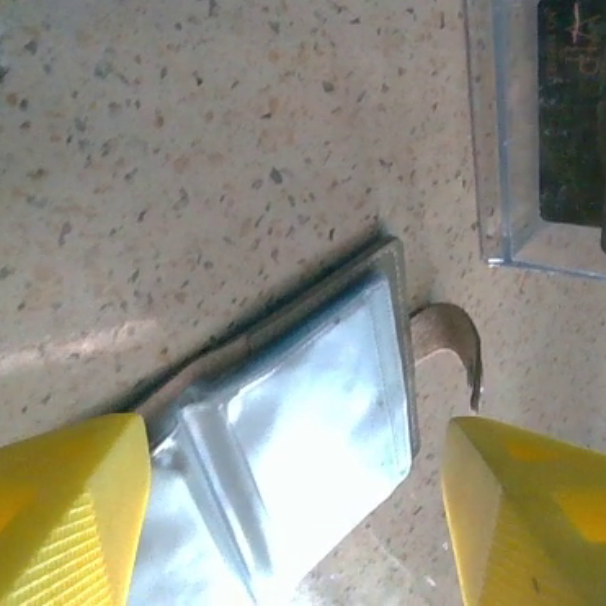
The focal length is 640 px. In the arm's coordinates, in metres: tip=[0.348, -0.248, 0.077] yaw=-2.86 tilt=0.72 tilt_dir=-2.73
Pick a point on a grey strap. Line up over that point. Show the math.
Grey strap: at (458, 345)
Where the gripper would land: (101, 284)
Offset right in the image ~ 0.138 m
Offset up in the image ~ -0.074 m
Image right, in the arm's axes = (cos(yaw), sin(yaw)) = (cos(-2.86), sin(-2.86)) = (-0.961, -0.278)
Image up, in the arm's axes = (-sin(yaw), cos(yaw)) = (0.278, -0.961)
Move = offset right * image right + offset up * image up = 0.138 * (-0.961, -0.278) + (-0.074) * (0.278, -0.961) = (-0.153, 0.033) m
Target = tip + move = (0.348, -0.248) + (-0.153, 0.033) = (0.195, -0.215) m
Distance to move = sqrt((-0.153)**2 + 0.033**2) = 0.157 m
Lined up already (within 0.02 m)? 0.157 >= 0.02, so no
